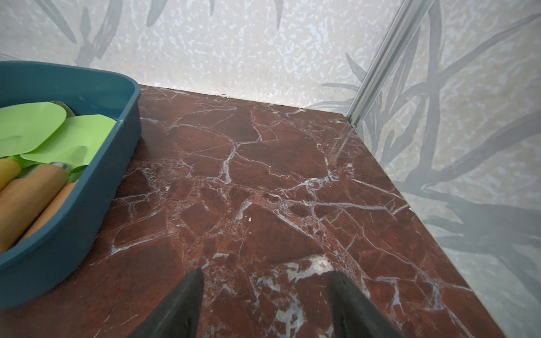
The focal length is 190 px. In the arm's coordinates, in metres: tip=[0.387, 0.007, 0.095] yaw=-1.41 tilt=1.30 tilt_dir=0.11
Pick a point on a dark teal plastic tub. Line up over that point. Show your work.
Dark teal plastic tub: at (38, 263)
Where the gripper would land: (246, 323)
Offset right in the picture: about -0.134 m
Offset up in the picture: about 0.013 m
Picture right, in the arm's axes = (cos(yaw), sin(yaw)) = (cos(-1.41), sin(-1.41)) = (0.160, -0.987)
Picture up, in the arm's axes = (-sin(yaw), cos(yaw)) = (0.987, 0.160)
Move = offset right * picture right + offset up * picture up = -0.134 * (0.160, -0.987) + 0.013 * (0.987, 0.160) = (-0.009, 0.134) m
Target = tip + move = (0.387, 0.007) + (-0.009, 0.134) = (0.378, 0.141) m
Distance to move = sqrt((-0.009)^2 + 0.134^2) = 0.134 m
Lined up to begin with (within 0.02 m)? 0.134 >= 0.02, so no
